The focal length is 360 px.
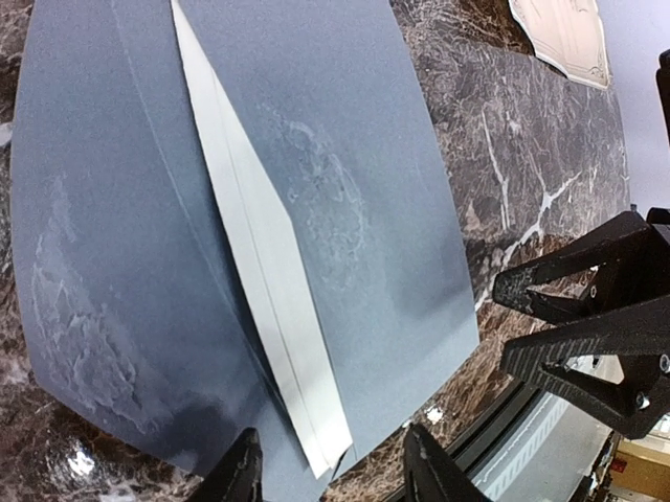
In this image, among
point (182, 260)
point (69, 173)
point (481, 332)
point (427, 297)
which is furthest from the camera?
point (481, 332)

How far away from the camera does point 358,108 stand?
0.128 m

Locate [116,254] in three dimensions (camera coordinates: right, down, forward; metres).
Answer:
(-0.058, 0.001, 0.088)

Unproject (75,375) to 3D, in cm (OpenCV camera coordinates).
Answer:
(-7.2, 3.6, 8.2)

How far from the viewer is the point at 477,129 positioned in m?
0.173

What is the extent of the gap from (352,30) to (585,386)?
0.169 m

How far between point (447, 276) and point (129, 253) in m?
0.135

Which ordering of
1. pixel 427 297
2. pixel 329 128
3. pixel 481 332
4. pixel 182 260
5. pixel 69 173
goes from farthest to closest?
pixel 481 332 → pixel 427 297 → pixel 329 128 → pixel 182 260 → pixel 69 173

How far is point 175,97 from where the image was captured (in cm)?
9.3

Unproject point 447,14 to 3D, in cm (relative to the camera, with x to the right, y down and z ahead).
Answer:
(6.6, -12.9, 15.7)

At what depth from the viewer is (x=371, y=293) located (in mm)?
137

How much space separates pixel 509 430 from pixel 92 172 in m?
0.293

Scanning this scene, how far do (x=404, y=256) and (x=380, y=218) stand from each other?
0.069 ft

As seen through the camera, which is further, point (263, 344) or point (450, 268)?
point (450, 268)

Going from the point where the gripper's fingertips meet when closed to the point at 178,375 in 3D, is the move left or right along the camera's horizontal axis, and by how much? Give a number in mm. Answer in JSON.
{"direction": "left", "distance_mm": 48}

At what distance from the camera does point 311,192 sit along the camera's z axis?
12.0 cm

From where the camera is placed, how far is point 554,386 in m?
0.113

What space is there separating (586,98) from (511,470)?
380 mm

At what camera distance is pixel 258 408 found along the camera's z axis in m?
0.115

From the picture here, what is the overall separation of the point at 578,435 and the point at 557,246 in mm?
341

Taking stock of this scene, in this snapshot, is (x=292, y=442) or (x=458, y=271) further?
(x=458, y=271)

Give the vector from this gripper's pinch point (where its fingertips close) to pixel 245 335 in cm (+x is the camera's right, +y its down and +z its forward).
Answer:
(-2.8, -2.8, 1.9)

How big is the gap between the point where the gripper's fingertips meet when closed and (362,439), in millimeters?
60

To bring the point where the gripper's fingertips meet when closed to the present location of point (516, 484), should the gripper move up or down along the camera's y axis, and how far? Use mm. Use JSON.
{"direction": "down", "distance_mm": 163}

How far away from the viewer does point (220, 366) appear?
10.7 cm

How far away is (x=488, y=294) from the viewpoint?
187 mm

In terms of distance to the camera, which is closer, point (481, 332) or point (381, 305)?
point (381, 305)
